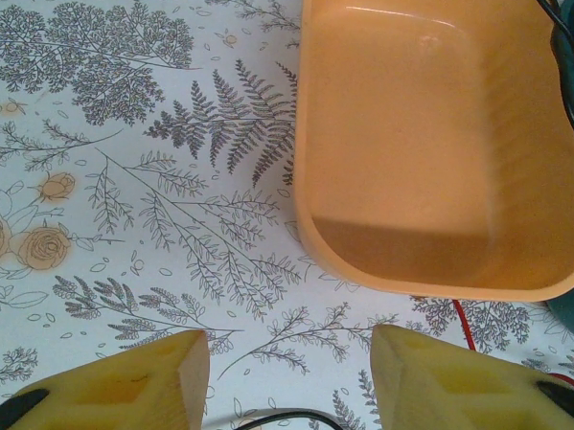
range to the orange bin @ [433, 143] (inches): 10.7
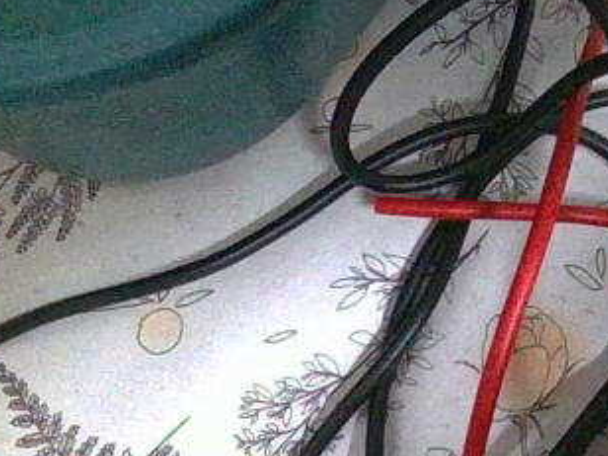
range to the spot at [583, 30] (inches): 5.9
